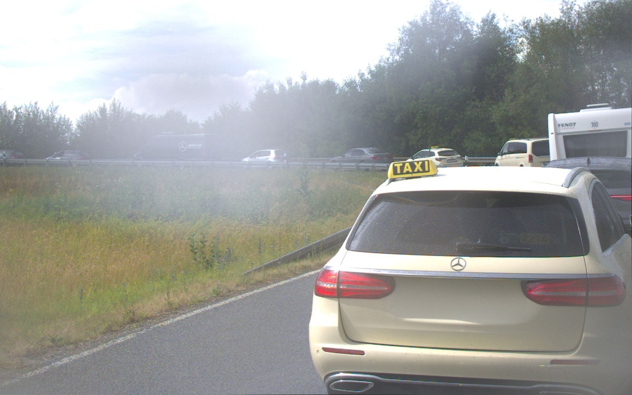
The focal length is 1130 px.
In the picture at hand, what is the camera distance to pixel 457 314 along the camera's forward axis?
5510 millimetres

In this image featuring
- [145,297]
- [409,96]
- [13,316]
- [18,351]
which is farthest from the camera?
[409,96]

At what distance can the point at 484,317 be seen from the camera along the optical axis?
5.58 m

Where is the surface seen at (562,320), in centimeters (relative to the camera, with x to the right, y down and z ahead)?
(121, 61, 549)

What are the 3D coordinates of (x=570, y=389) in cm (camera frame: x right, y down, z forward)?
(123, 94, 542)

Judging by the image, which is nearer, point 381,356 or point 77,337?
point 381,356

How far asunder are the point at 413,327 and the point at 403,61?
72475 mm

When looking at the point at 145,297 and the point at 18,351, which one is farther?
the point at 145,297

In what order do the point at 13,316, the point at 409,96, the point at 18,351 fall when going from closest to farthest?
the point at 18,351
the point at 13,316
the point at 409,96

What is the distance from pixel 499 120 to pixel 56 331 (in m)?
63.1

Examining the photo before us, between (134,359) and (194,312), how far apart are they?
2.77 meters

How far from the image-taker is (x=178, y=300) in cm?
1211

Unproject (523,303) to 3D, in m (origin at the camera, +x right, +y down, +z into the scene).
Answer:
(1.04, 0.54, 5.60)

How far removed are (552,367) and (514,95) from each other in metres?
72.9

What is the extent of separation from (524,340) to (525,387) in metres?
0.23

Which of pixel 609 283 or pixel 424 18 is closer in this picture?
pixel 609 283

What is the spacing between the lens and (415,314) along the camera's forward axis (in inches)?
216

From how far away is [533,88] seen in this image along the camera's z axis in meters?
72.3

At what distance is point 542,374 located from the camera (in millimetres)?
5488

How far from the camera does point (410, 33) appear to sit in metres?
78.4

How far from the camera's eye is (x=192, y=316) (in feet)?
37.2

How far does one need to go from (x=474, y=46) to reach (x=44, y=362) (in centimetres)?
6982

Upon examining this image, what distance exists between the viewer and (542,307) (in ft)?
18.0
